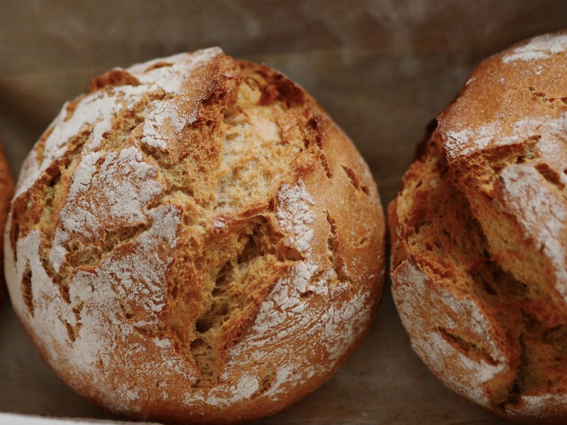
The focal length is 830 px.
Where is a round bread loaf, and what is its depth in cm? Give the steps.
Position in the image: (194, 243)
Opposite edges: (7, 226), (380, 257)
Apparent size = √((380 - 7)² + (257 - 226)²) = 374 px
True size ≈ 16.0 cm
Distance from the camera = focal length × true size / apparent size = 830 × 16.0 / 374 = 35.5 cm
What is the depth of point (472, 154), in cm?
34.3
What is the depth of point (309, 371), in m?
0.37
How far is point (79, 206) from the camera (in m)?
0.35
